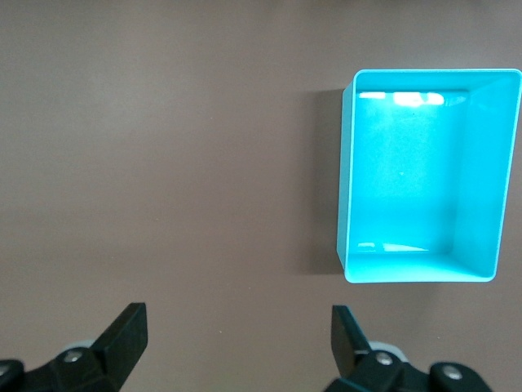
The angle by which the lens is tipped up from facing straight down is 10 deg.
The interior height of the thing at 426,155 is 104 millimetres.
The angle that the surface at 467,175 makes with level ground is 87 deg.
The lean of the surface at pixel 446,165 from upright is 88 deg.
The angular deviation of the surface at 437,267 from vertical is 1 deg.
